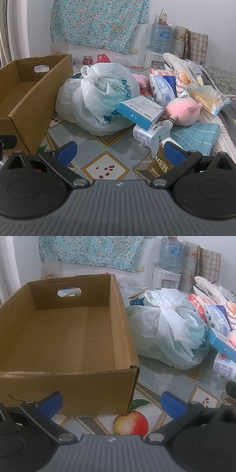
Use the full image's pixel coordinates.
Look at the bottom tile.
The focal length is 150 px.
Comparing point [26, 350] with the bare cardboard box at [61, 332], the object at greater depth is the bare cardboard box at [61, 332].
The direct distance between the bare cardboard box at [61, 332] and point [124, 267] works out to one hundred sixty-one centimetres.
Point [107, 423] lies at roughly twenty-two centimetres from the camera.
